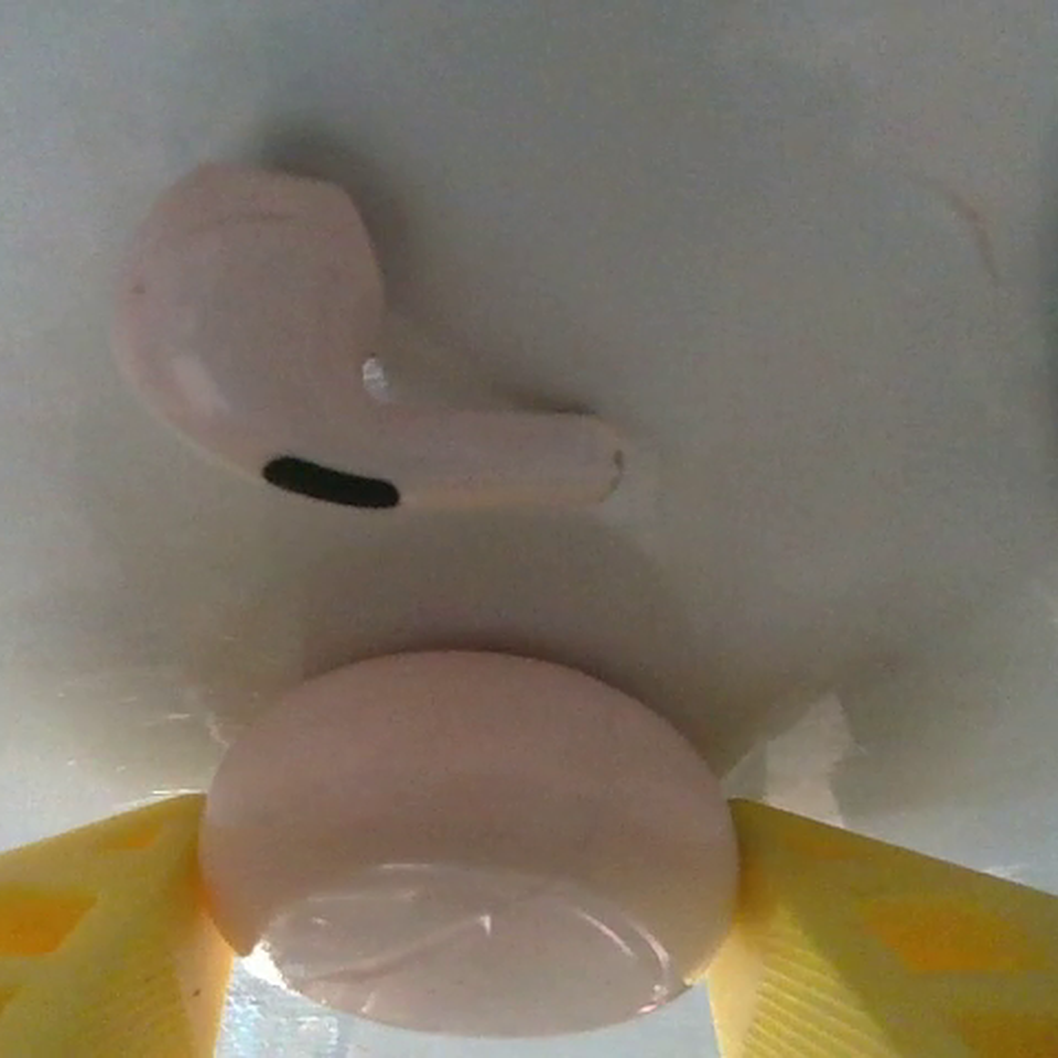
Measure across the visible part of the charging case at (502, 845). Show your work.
Physical size ≈ 4.6 cm
Endpoints: (204, 823), (738, 864)
Size in pixels = √((738 − 204)² + (864 − 823)²) = 536 px
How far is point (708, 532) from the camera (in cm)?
6.7
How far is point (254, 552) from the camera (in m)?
0.072
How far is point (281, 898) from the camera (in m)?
0.069
